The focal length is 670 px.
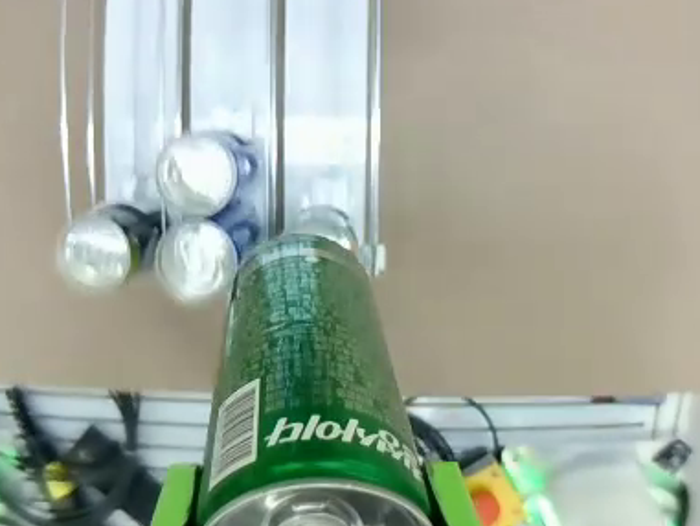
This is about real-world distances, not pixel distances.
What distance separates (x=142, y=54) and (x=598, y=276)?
16.61 inches

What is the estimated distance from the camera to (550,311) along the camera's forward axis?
55.6 centimetres

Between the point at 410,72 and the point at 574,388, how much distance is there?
30.8 centimetres

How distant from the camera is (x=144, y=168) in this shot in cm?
52.3

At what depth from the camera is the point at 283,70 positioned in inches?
20.08

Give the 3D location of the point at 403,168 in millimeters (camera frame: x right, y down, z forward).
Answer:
(43, -76, 532)

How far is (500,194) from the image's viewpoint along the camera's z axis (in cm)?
53.6

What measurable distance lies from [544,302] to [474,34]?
0.754 feet

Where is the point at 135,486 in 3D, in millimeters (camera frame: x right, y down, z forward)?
(-253, 263, 734)

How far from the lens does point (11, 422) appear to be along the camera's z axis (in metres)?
0.721

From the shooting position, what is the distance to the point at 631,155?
0.530 m

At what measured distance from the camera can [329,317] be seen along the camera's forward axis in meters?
0.163

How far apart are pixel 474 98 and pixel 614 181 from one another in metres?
0.138

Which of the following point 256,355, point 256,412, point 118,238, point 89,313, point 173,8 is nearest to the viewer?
point 256,412

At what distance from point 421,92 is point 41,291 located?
367 millimetres

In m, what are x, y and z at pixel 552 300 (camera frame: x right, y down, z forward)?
(0.172, 0.031, 0.554)

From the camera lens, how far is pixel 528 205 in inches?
21.18

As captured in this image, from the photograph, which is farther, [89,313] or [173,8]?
[89,313]

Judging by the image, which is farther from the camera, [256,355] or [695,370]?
[695,370]

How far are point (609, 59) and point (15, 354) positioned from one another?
1.916 ft

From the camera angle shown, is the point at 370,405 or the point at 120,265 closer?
the point at 370,405

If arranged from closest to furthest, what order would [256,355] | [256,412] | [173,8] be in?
[256,412]
[256,355]
[173,8]

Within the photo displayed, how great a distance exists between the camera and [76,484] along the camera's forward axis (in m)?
0.727
